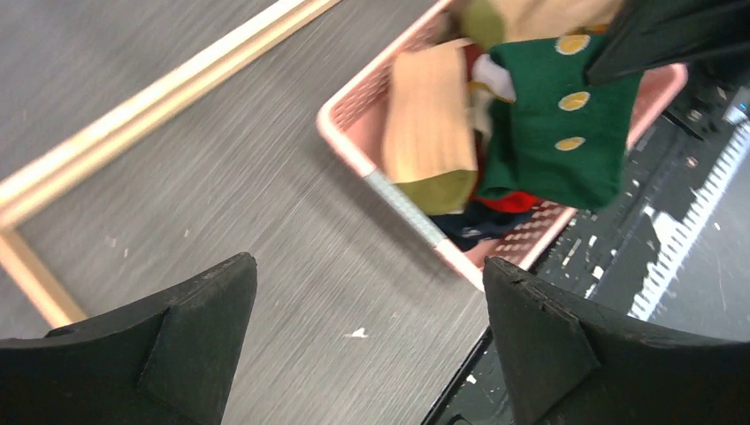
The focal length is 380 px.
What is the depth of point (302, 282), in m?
0.365
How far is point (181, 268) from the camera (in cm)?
35.3
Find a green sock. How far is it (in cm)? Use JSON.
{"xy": [558, 157], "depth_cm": 28.8}
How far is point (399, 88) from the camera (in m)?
0.329
